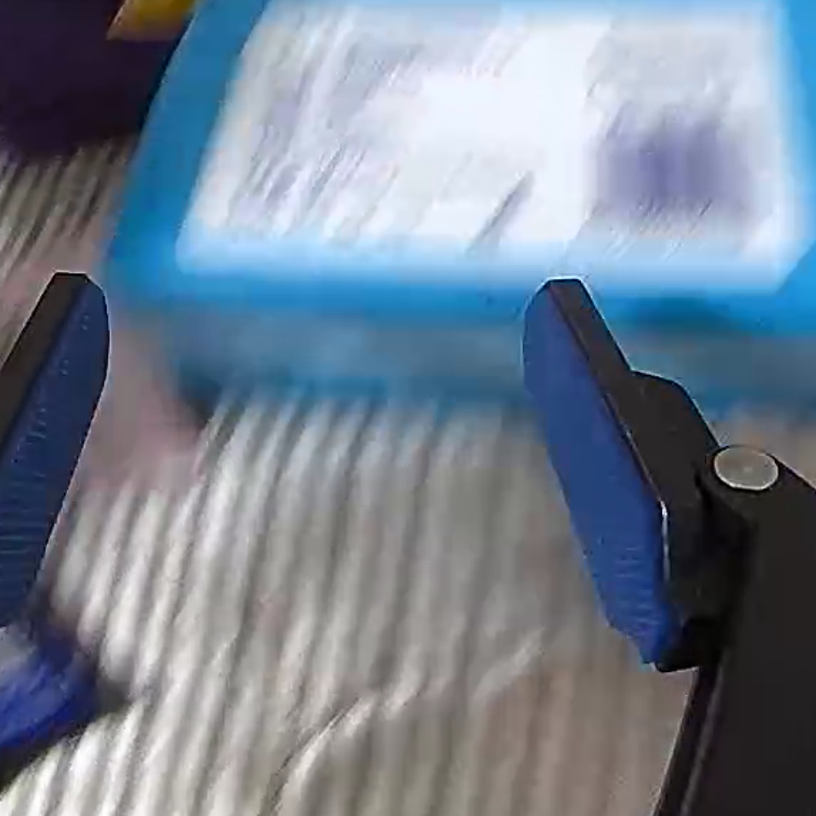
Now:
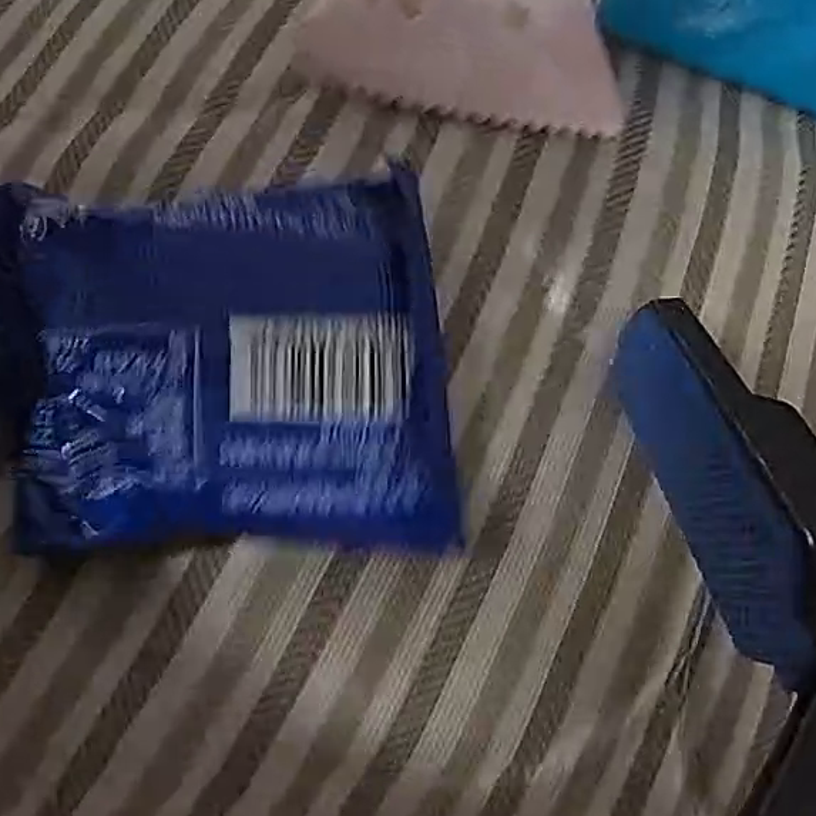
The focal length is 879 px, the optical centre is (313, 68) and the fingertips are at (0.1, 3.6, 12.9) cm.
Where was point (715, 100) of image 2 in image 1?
[287, 418]
